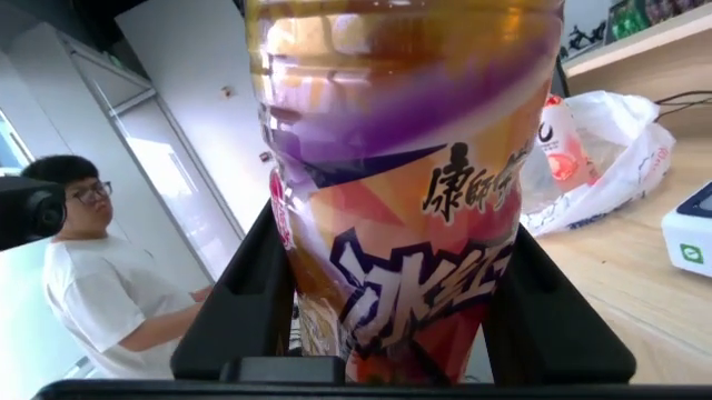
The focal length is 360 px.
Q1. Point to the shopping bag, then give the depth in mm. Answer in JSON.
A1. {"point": [601, 145], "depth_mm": 611}

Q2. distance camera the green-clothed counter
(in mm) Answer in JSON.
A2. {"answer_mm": null}

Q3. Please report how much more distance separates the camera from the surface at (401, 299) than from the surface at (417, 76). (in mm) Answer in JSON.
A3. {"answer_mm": 22}

